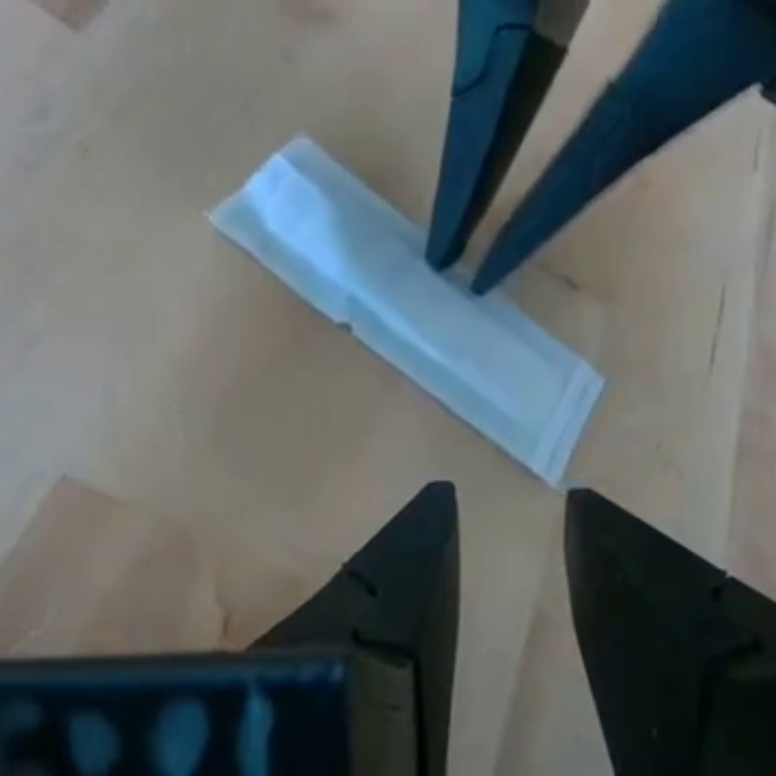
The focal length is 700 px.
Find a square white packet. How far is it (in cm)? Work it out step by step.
Position in the image: (313, 225)
Edge pixels: (252, 175), (578, 436)
Span in the image = sqrt((578 - 252)**2 + (436 - 175)**2) = 418 px
Actual span ~ 9.0 cm
Distance = focal length * actual span / span in the image = 700 * 9.0 / 418 = 15.1 cm
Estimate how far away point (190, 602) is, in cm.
11.0
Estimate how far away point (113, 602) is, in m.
0.11
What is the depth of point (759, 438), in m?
0.18
